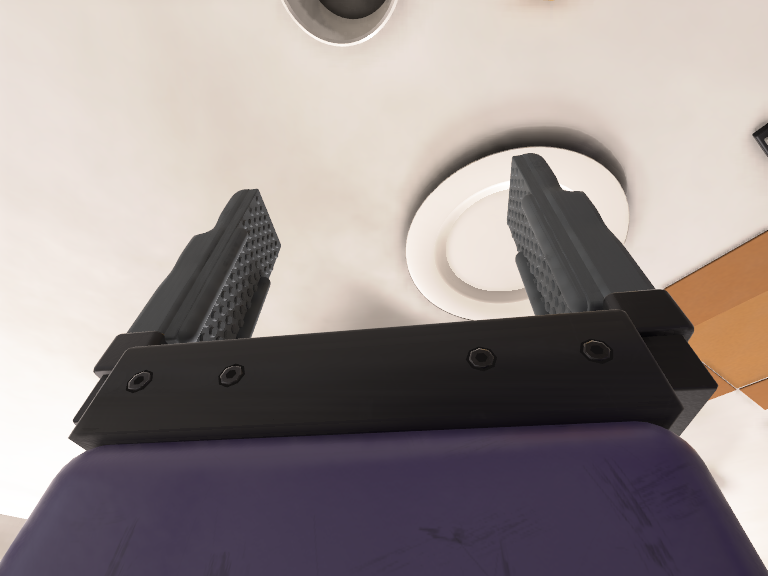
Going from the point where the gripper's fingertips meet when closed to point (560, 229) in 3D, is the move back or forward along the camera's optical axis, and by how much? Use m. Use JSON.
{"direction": "back", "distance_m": 0.050}

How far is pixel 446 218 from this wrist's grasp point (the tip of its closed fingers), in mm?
338

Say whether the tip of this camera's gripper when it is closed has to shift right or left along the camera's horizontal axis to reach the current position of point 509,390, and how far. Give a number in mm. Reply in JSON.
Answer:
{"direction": "right", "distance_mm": 18}

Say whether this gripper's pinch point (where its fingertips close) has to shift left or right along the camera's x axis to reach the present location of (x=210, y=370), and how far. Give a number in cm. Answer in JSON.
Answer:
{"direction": "left", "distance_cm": 3.2}

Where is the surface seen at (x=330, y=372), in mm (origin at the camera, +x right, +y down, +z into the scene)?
(-9, 14, 64)

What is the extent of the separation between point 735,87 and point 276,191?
1.637 ft

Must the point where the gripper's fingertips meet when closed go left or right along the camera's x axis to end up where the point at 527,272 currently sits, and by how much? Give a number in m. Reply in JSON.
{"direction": "right", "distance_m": 0.046}

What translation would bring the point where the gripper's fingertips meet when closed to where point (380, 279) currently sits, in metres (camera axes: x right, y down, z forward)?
(-0.006, 0.020, 0.419)

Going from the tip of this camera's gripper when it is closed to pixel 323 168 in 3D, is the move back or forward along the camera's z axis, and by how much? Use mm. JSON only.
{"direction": "forward", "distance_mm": 302}

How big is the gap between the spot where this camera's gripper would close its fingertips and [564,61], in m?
0.334

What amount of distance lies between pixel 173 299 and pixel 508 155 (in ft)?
1.299

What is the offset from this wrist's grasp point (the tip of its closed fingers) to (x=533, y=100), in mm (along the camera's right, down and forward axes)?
(154, -161, 241)

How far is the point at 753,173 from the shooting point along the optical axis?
17.07 inches

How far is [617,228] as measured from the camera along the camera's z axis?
0.471m

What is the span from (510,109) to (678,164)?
0.687 feet

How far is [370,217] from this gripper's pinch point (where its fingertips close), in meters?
0.351

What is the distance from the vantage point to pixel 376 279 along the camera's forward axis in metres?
0.569

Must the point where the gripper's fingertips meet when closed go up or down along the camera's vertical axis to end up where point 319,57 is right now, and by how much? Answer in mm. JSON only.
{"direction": "up", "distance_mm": 194}

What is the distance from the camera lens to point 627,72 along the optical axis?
0.371m

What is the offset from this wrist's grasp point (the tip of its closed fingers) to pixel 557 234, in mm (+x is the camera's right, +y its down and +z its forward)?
(45, 19, -51)
